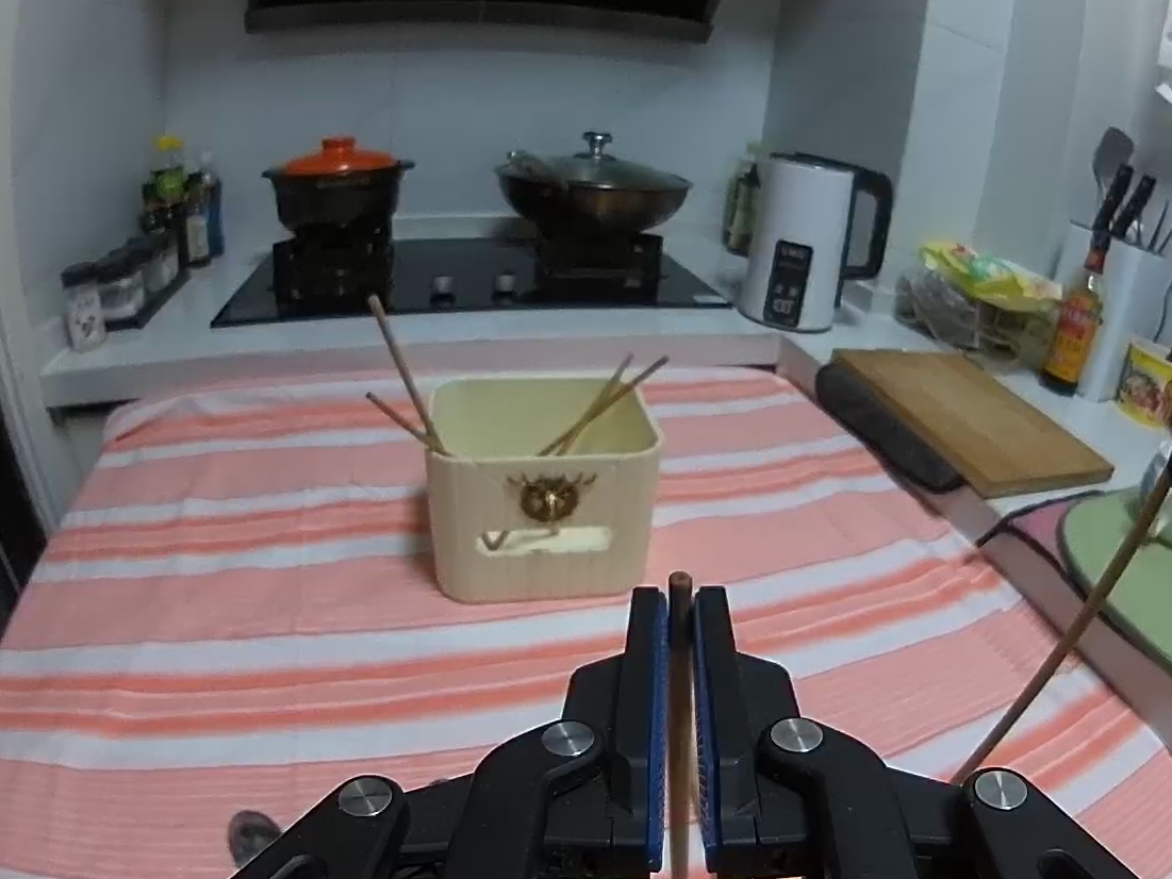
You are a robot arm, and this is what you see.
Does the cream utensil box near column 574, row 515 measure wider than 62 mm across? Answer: Yes
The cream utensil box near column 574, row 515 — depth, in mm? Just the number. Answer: 444
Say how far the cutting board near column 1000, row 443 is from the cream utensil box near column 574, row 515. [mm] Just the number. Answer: 453
